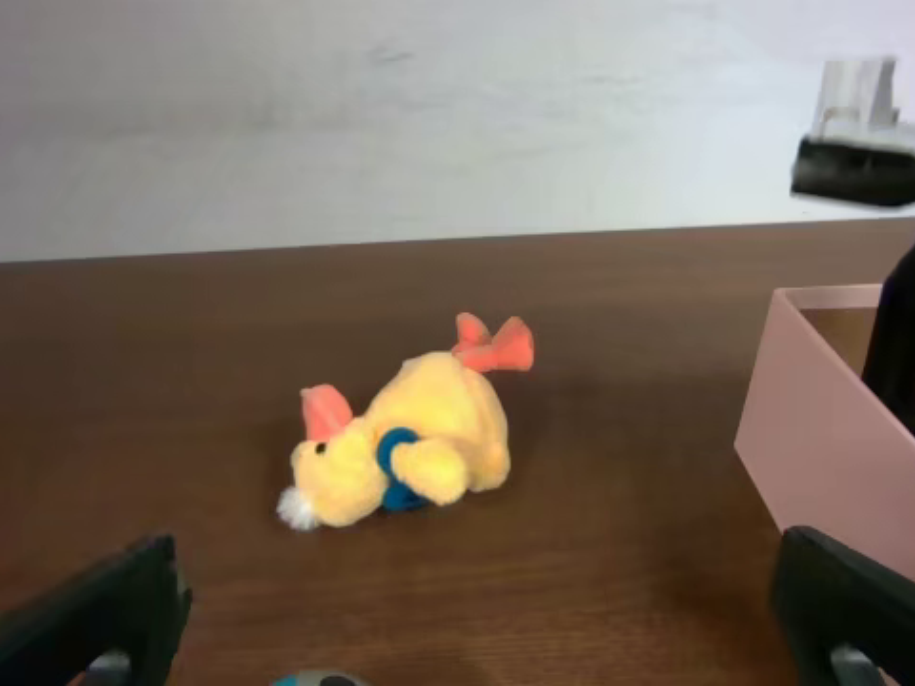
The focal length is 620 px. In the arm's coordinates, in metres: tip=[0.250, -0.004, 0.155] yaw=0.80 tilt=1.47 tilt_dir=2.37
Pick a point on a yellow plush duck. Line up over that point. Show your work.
Yellow plush duck: at (395, 458)
Spot straight below the gripper: below the picture
Error right in the picture: about -0.045 m
Error up in the picture: about 0.160 m
Picture right, in the arm's axes = (cos(yaw), sin(yaw)) = (cos(0.80), sin(0.80)) = (0.697, 0.717)
Picture up, in the arm's axes = (-sin(yaw), cos(yaw)) = (-0.717, 0.697)
Move = error right * picture right + error up * picture up = -0.045 * (0.697, 0.717) + 0.160 * (-0.717, 0.697) = (-0.146, 0.079) m
Target = tip + move = (0.250, -0.004) + (-0.146, 0.079) = (0.104, 0.075) m
Length of the move = sqrt((-0.146)^2 + 0.079^2) = 0.166 m
Lined up before moving (within 0.02 m)? 0.166 >= 0.02, so no
